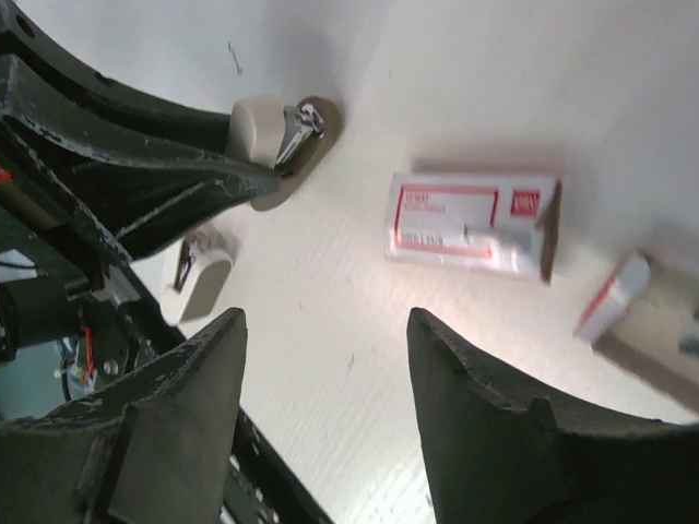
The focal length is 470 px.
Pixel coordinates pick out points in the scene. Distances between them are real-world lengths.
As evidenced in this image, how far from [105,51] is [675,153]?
392 millimetres

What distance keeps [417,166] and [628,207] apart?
0.09 meters

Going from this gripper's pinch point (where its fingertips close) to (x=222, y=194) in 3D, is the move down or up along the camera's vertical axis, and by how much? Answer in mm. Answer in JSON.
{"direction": "up", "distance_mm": 49}

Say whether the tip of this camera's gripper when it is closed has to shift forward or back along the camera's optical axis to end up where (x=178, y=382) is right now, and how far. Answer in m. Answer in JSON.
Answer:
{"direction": "back", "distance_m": 0.063}

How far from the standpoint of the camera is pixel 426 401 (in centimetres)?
11.9

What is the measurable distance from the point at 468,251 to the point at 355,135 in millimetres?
86

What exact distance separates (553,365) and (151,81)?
319mm

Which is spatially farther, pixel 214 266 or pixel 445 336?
pixel 214 266

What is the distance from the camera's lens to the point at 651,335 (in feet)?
0.55

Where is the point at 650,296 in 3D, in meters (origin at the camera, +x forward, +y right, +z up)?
(0.166, 0.104, -0.012)

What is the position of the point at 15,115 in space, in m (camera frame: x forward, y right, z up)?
(0.130, -0.096, 0.042)

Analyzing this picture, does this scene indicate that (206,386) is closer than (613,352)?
Yes

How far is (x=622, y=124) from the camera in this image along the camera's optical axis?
0.16 m

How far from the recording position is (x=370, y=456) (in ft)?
0.83

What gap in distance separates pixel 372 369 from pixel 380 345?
0.01 metres

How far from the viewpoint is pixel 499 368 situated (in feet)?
0.32

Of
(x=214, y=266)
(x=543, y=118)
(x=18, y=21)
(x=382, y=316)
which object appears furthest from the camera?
(x=214, y=266)

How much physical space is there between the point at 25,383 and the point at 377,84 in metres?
0.61

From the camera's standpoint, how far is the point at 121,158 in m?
0.16

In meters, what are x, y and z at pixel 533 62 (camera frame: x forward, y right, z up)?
(0.179, 0.069, 0.075)

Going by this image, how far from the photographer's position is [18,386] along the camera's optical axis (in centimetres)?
60.4

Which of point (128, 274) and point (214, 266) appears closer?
point (214, 266)

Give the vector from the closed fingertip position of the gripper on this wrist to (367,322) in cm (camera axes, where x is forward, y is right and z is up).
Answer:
(9.4, 1.7, -1.4)

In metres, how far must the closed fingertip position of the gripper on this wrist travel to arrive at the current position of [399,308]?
0.09

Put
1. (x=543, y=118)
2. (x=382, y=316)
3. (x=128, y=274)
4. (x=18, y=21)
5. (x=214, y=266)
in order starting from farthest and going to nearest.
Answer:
(x=128, y=274) > (x=214, y=266) > (x=382, y=316) > (x=543, y=118) > (x=18, y=21)

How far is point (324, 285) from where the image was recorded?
258 millimetres

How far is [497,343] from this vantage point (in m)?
0.20
